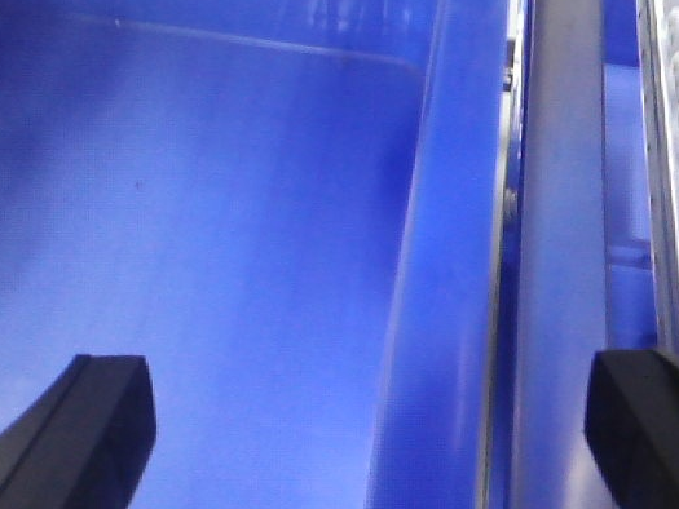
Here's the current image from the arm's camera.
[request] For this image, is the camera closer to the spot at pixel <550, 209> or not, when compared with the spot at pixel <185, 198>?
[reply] yes
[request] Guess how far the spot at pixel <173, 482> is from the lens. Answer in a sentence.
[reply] The spot at pixel <173, 482> sits 25.7 centimeters from the camera.
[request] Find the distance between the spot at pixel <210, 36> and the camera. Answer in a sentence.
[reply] Along the camera's viewing axis, the spot at pixel <210, 36> is 34.4 centimeters out.
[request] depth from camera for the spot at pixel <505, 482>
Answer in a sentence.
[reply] In camera coordinates, the spot at pixel <505, 482> has a depth of 17.3 centimeters.
